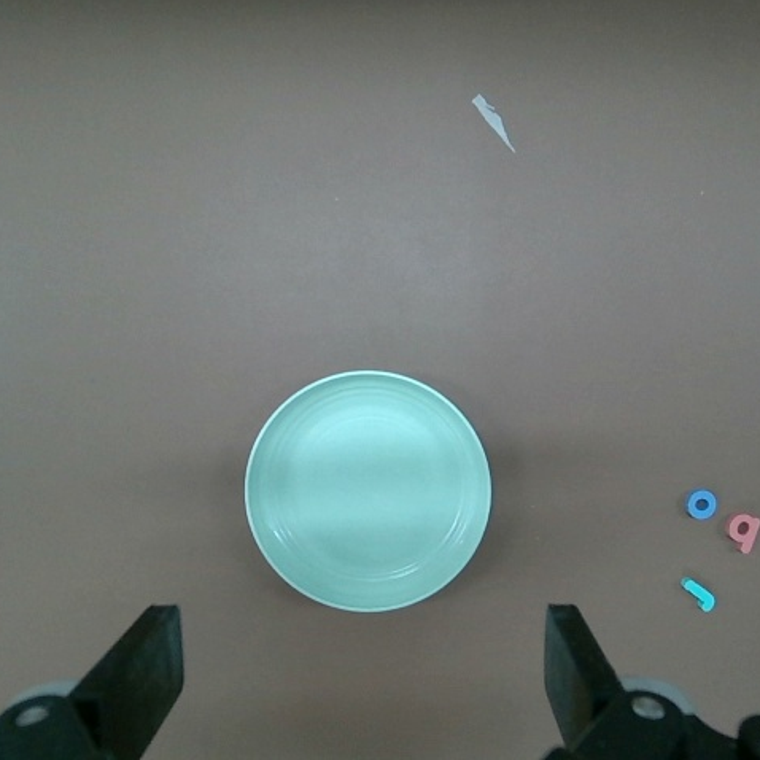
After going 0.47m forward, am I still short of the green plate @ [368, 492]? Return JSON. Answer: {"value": false}
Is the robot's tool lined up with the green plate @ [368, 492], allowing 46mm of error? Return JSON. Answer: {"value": false}
